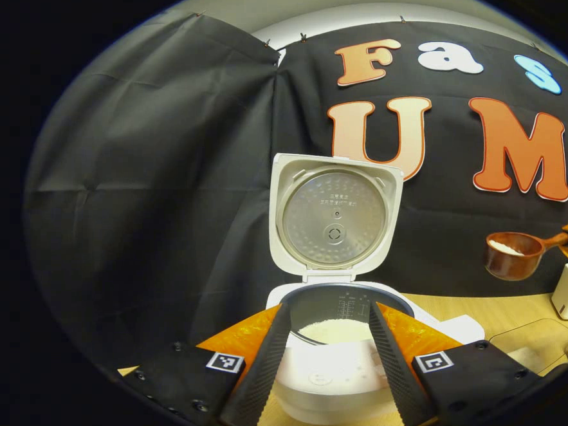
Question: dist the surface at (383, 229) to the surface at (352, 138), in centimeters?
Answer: Around 37.1 centimetres

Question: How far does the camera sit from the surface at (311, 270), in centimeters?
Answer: Around 38.2 centimetres

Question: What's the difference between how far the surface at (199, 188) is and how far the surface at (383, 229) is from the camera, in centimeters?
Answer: Around 25.3 centimetres

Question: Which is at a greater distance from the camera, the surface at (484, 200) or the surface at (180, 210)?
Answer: The surface at (180, 210)

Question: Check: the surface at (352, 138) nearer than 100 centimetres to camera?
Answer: Yes

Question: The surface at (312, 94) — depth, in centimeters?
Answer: Around 70.9 centimetres

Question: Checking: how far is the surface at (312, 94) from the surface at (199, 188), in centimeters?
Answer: Around 59.7 centimetres

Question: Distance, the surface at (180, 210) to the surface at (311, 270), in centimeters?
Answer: Around 44.2 centimetres

